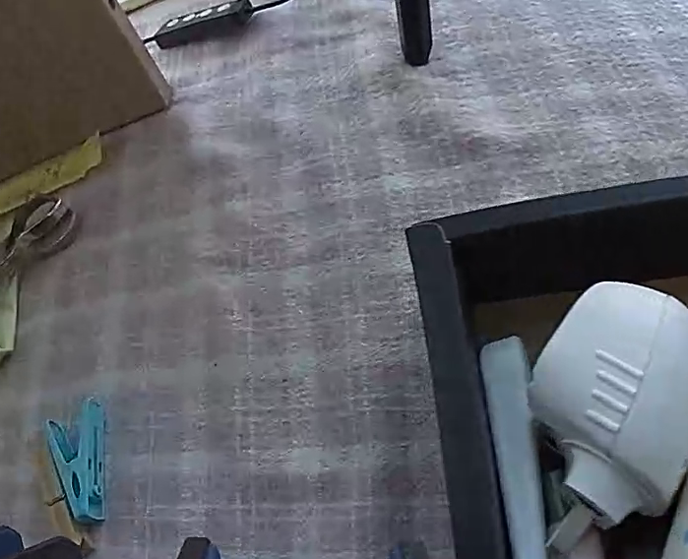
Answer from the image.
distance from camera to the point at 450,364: 0.17 m.
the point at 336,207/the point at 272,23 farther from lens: The point at 272,23.
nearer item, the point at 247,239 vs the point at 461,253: The point at 461,253.
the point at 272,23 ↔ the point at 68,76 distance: 0.13 m.
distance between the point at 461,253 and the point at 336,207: 0.09 m.
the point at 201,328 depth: 0.26 m.
